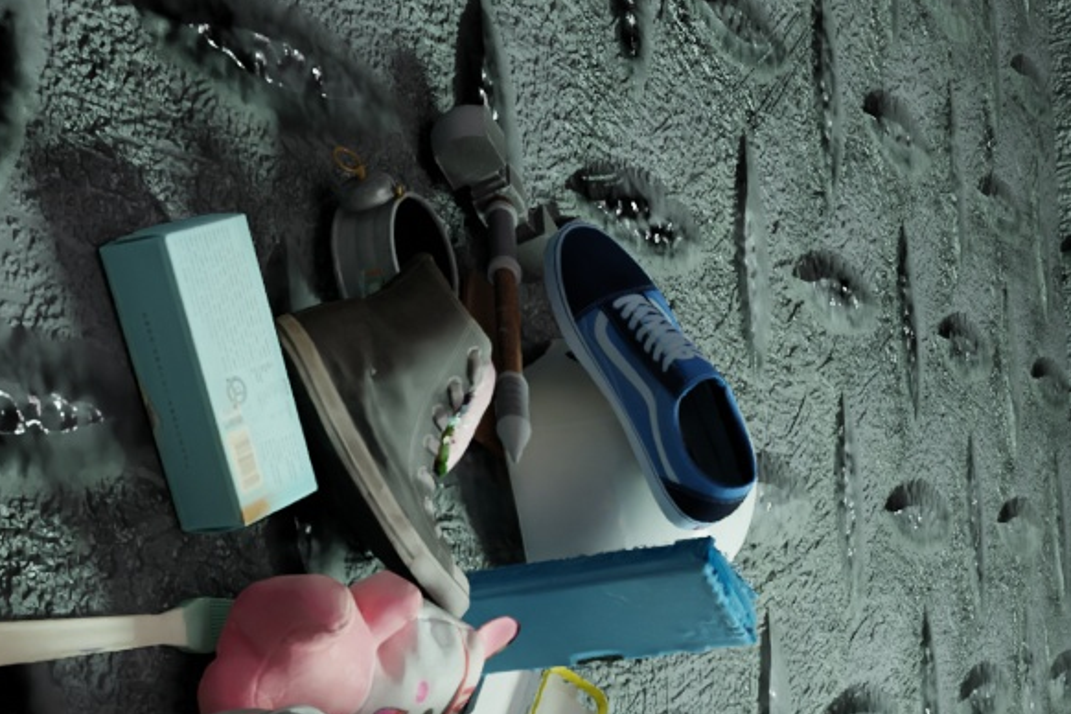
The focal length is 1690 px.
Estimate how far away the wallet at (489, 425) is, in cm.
127.2
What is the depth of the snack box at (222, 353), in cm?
97.7
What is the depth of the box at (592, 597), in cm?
116.4
